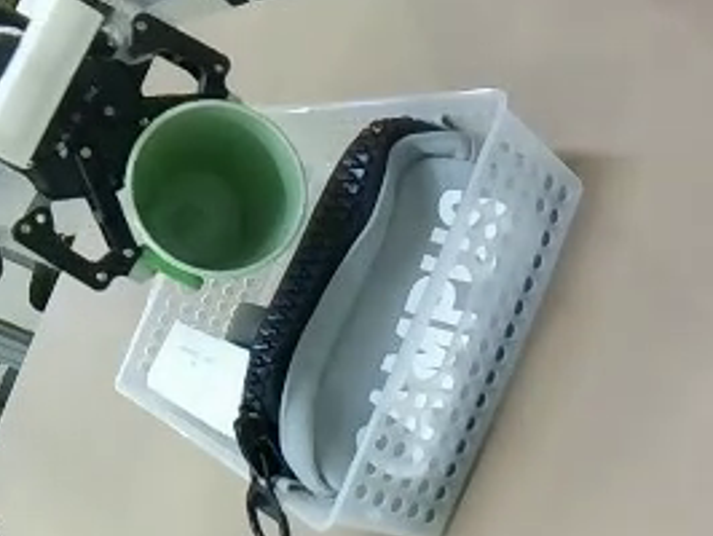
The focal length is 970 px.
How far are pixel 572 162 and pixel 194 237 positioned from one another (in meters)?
0.20

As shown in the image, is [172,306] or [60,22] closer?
[60,22]

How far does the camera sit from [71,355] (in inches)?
36.86

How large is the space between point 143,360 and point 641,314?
0.36 meters

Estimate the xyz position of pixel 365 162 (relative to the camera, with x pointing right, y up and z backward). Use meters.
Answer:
(0.005, 0.051, -0.468)

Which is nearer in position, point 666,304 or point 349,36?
point 666,304

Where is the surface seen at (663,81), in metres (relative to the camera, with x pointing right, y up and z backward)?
(0.154, 0.093, -0.464)

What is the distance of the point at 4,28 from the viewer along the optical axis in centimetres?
41.0

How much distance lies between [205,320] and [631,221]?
325mm

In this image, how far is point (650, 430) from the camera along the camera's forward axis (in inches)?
15.45

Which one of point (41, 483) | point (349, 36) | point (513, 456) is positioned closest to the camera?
point (513, 456)

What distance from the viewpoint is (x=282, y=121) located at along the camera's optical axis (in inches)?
24.60

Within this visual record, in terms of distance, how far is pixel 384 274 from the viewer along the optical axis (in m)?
0.47

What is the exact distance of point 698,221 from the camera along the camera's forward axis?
0.42 m

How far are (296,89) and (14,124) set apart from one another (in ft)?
1.35

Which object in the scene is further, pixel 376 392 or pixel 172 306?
pixel 172 306

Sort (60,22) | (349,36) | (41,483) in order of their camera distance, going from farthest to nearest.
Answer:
(41,483)
(349,36)
(60,22)

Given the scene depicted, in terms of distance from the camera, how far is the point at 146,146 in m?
0.47

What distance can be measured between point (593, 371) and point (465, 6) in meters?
0.30

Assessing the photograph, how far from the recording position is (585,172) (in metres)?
0.48

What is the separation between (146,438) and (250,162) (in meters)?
0.32

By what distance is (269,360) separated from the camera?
17.54 inches

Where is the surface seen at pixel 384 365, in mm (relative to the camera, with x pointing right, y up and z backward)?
(14, -45, -454)
